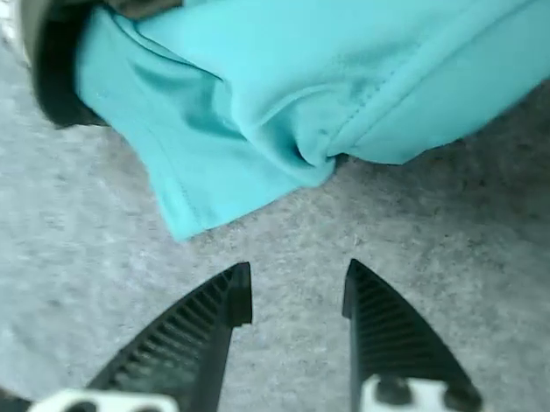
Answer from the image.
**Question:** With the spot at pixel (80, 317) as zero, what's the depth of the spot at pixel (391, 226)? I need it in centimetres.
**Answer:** approx. -7.1 centimetres

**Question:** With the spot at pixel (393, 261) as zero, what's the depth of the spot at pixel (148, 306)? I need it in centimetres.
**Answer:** approx. 5.0 centimetres

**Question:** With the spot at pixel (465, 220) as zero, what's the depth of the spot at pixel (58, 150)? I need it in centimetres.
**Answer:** approx. 7.3 centimetres

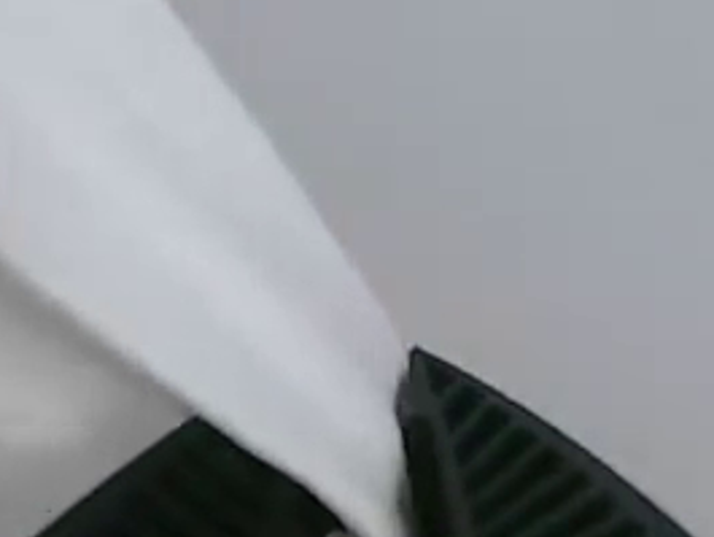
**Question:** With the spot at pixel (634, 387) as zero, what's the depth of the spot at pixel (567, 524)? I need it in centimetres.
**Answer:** approx. -21.4 centimetres

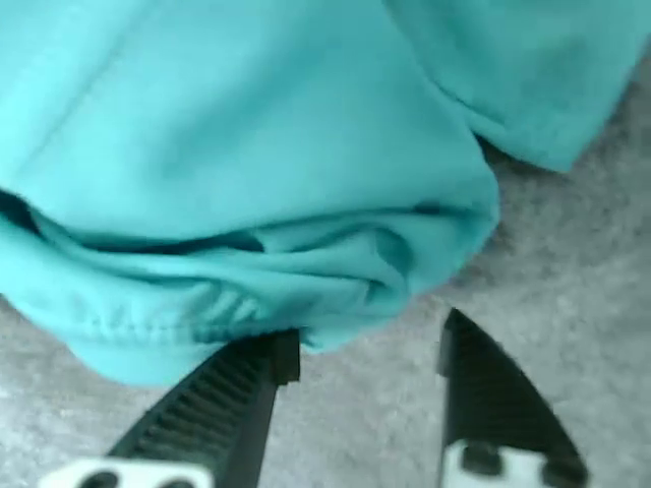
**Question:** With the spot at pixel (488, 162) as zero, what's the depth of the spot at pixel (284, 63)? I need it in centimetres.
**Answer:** approx. -5.8 centimetres

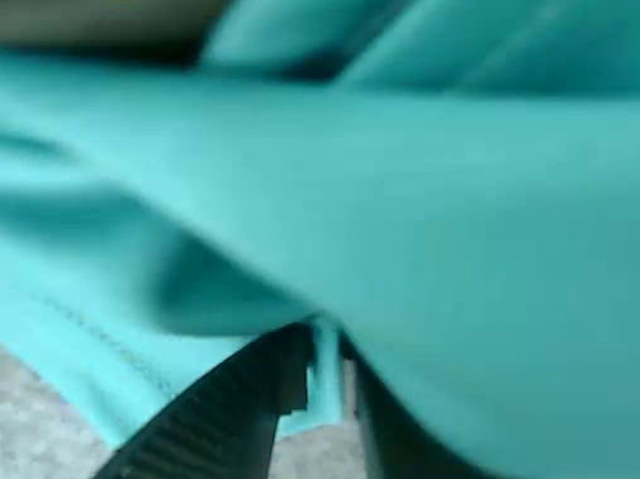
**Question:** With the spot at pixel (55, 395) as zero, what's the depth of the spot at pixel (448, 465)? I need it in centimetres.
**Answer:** approx. -4.3 centimetres

